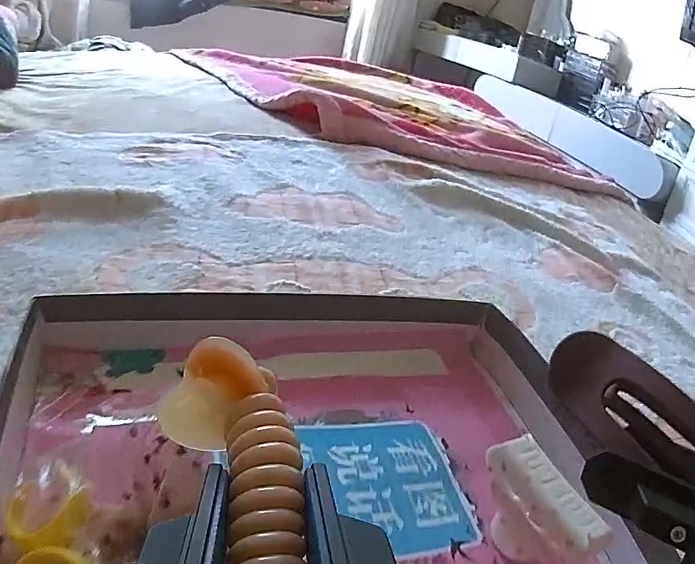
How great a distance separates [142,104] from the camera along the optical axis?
804mm

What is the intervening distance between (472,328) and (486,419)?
2.97 inches

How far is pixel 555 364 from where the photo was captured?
17.2cm

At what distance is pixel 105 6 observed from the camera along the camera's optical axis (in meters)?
2.177

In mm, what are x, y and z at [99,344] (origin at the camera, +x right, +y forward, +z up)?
(-144, 275, -34)

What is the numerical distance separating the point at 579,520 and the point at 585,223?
65.7cm

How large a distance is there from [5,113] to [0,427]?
0.732m

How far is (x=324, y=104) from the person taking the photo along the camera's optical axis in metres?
0.751

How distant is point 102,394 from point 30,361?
0.044m

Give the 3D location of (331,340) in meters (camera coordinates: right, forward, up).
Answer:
(-0.010, 0.328, -0.037)

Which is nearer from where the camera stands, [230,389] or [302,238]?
[230,389]

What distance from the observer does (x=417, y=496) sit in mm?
240

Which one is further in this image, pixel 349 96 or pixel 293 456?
pixel 349 96

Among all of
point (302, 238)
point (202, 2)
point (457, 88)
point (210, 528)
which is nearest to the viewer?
point (210, 528)

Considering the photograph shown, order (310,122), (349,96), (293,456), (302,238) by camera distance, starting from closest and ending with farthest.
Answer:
(293,456) → (302,238) → (310,122) → (349,96)

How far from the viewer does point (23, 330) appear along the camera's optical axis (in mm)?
225

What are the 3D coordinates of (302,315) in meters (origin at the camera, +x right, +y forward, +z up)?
(-0.028, 0.318, -0.021)

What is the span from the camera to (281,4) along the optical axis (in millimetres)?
2539

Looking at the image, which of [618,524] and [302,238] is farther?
[302,238]

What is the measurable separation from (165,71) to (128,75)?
0.119 m

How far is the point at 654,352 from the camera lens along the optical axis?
0.456m

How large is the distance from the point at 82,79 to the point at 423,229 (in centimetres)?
85.7

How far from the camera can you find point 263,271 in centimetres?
40.5
